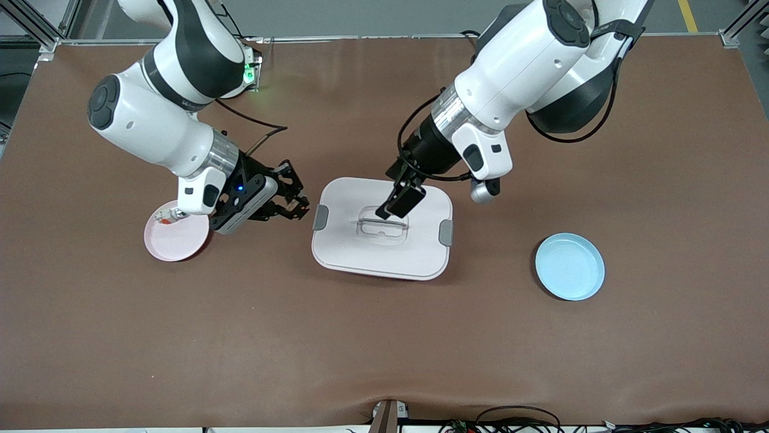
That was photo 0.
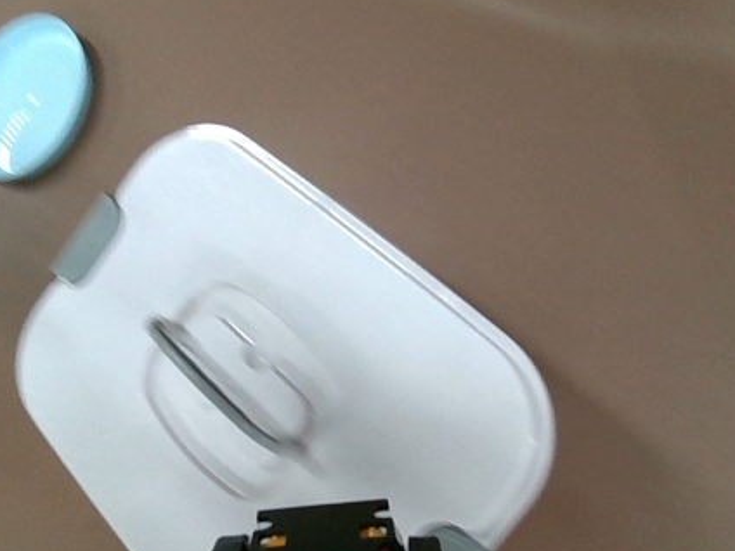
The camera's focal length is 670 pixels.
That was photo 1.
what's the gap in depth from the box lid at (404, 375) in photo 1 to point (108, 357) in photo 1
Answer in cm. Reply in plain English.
by 8.2 centimetres
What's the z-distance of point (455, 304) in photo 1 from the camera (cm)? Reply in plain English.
Close to 34.9 centimetres.
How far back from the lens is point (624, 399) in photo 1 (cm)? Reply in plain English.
It's roughly 44.4 centimetres from the lens.
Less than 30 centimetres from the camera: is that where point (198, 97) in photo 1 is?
Nope
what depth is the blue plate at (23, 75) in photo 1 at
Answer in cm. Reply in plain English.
The camera is 75.3 centimetres from the blue plate at (23, 75) in photo 1.
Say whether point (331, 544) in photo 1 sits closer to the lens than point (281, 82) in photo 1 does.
Yep
